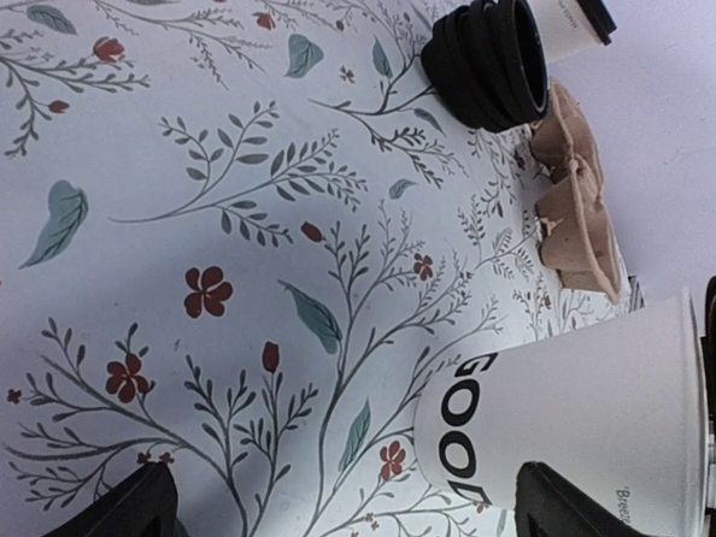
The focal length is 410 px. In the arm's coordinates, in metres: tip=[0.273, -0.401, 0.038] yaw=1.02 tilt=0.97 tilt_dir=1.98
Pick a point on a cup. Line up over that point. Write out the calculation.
Cup: at (600, 402)
Spot straight below the gripper: (273, 471)
Error right in the image ≈ 0.055 m
Error up in the image ≈ 0.019 m
Image right, in the arm's axes = (cos(yaw), sin(yaw)) = (cos(1.02), sin(1.02)) = (0.523, 0.852)
Image up, in the arm's axes = (-sin(yaw), cos(yaw)) = (-0.852, 0.523)
Move = error right · image right + error up · image up = 0.055 · (0.523, 0.852) + 0.019 · (-0.852, 0.523) = (0.013, 0.057) m
New position = tip + move = (0.273, -0.401) + (0.013, 0.057) = (0.286, -0.344) m
Distance to move = √(0.013² + 0.057²) = 0.058 m
Lined up to begin with (within 0.02 m)? 0.058 ≥ 0.02, so no
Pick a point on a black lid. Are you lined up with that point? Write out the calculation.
Black lid: at (600, 17)
Spot straight below the gripper: (273, 471)
Error right in the image ≈ 0.219 m
Error up in the image ≈ 0.318 m
Image right, in the arm's axes = (cos(yaw), sin(yaw)) = (cos(1.02), sin(1.02)) = (0.523, 0.852)
Image up, in the arm's axes = (-sin(yaw), cos(yaw)) = (-0.852, 0.523)
Move = error right · image right + error up · image up = 0.219 · (0.523, 0.852) + 0.318 · (-0.852, 0.523) = (-0.156, 0.353) m
New position = tip + move = (0.273, -0.401) + (-0.156, 0.353) = (0.117, -0.048) m
Distance to move = √((-0.156)² + 0.353²) = 0.386 m
Lined up (within 0.02 m)? 0.386 ≥ 0.02, so no
